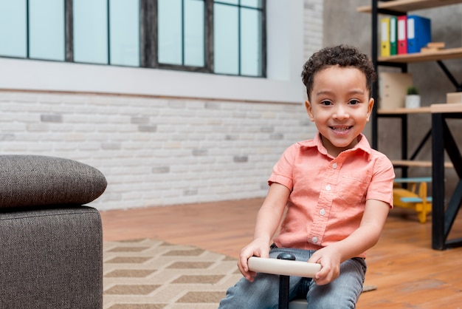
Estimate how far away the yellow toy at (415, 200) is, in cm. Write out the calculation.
Edges: (421, 177), (421, 222)
Actual size ≈ 26.1 cm
Size in pixels = 222 - 177 = 45 px
Focal length ≈ 610 px
Distance = focal length · actual size / size in pixels = 610 · 26.1 / 45 = 353.8 cm
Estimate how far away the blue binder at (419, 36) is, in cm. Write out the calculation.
Edges: (417, 15), (418, 52)
Actual size ≈ 22.9 cm
Size in pixels = √((418 - 417)² + (52 - 15)²) = 37 px
Distance = focal length · actual size / size in pixels = 610 · 22.9 / 37 = 377.5 cm
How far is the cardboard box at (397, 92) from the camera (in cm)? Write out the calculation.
Edges: (394, 72), (394, 109)
Actual size ≈ 23.4 cm
Size in pixels = 109 - 72 = 37 px
Distance = focal length · actual size / size in pixels = 610 · 23.4 / 37 = 385.8 cm
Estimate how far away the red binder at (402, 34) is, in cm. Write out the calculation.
Edges: (402, 15), (402, 54)
Actual size ≈ 24.3 cm
Size in pixels = 54 - 15 = 39 px
Distance = focal length · actual size / size in pixels = 610 · 24.3 / 39 = 380.1 cm
